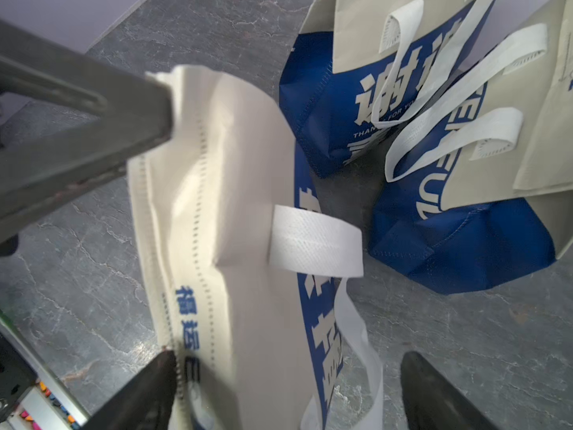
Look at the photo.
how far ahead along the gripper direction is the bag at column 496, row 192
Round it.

4 inches

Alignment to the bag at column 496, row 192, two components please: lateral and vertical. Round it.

right: 5 inches, up: 1 inch

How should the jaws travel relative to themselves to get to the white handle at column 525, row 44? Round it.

right: 7 inches, up: 4 inches, forward: 7 inches

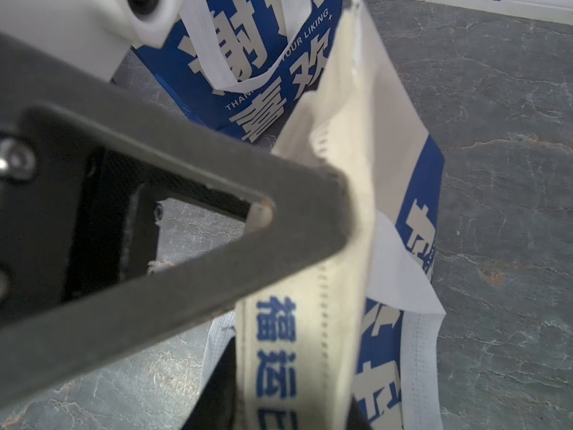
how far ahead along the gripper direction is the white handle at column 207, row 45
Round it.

7 inches

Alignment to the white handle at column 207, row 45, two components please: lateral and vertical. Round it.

left: 2 inches, up: 4 inches

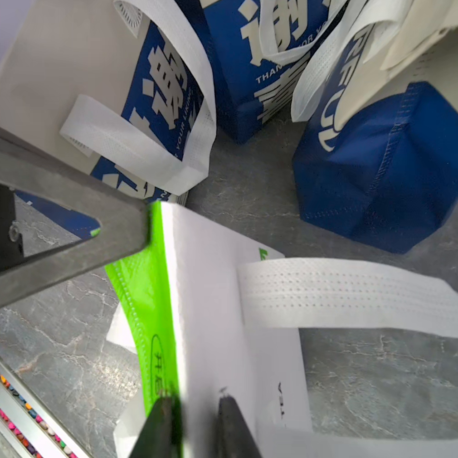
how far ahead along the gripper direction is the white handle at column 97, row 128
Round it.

5 inches

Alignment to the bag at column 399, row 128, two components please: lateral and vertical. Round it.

right: 6 inches, up: 2 inches

